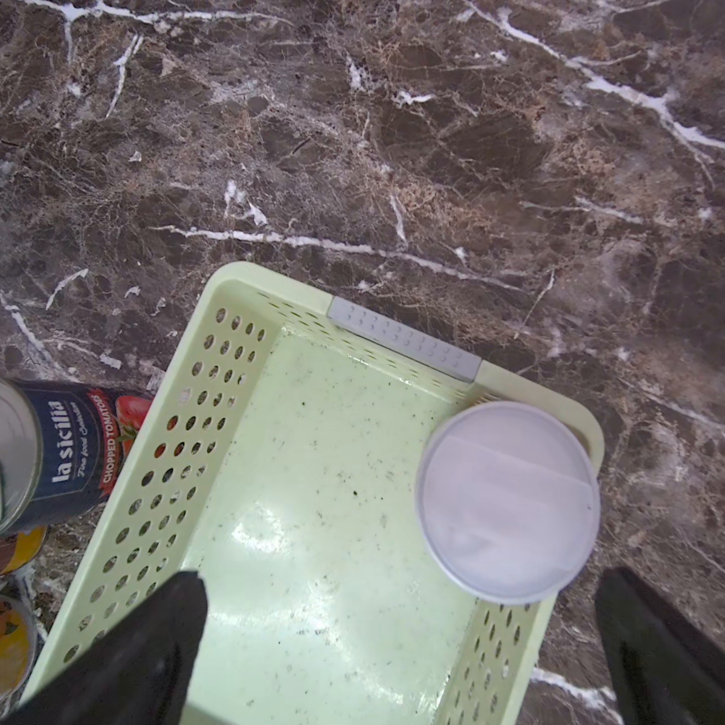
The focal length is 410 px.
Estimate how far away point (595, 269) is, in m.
0.276
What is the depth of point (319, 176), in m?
0.302
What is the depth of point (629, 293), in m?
0.272
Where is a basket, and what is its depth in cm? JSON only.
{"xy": [264, 487], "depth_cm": 27.6}
